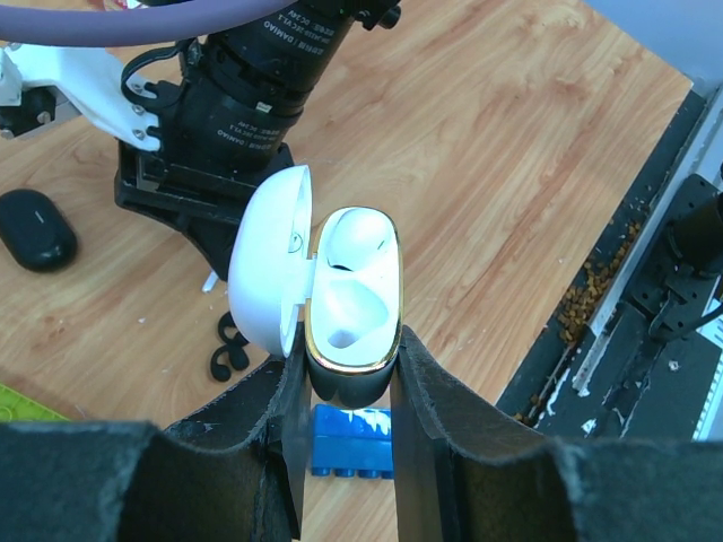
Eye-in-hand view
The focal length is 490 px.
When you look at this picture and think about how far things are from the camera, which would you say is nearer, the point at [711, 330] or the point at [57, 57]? The closer one is the point at [57, 57].
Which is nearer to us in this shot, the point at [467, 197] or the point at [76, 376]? The point at [76, 376] is nearer the lens.
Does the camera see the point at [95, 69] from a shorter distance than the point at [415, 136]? yes
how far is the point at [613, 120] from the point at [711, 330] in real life It comes to 247mm.
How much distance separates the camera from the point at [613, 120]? 548mm, roughly.
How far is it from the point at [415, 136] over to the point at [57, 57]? roughly 317mm
